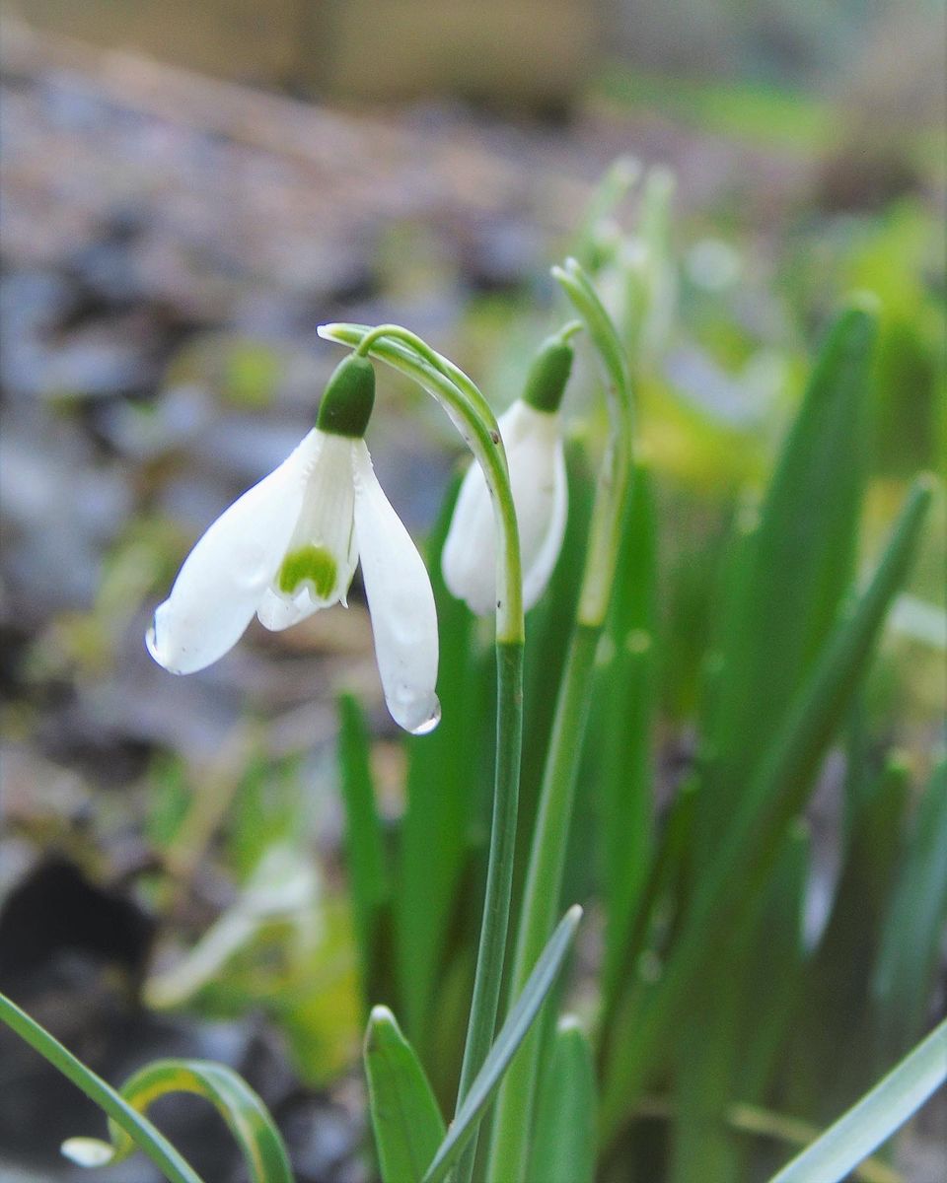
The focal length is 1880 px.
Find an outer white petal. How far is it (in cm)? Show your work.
Pixel: (396, 603)
Edges: (360, 440), (421, 731)
Span in pixels = sqrt((421 - 360)^2 + (731 - 440)^2) = 297 px
True span: about 1.9 cm
Depth = focal length * true span / span in pixels = 1880 * 1.9 / 297 = 12.0 cm
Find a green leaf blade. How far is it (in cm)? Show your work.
Pixel: (791, 566)
Edges: (705, 854), (866, 310)
Span in pixels = sqrt((866 - 705)^2 + (854 - 310)^2) = 567 px
True span: about 5.8 cm
Depth = focal length * true span / span in pixels = 1880 * 5.8 / 567 = 19.2 cm
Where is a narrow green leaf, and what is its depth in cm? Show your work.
Pixel: (764, 809)
Edges: (608, 1126), (929, 483)
Span in pixels = sqrt((929 - 608)^2 + (1126 - 483)^2) = 719 px
True span: about 7.0 cm
Depth = focal length * true span / span in pixels = 1880 * 7.0 / 719 = 18.3 cm
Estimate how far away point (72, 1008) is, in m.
0.217
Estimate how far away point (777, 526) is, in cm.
18.8
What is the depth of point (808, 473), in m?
0.188
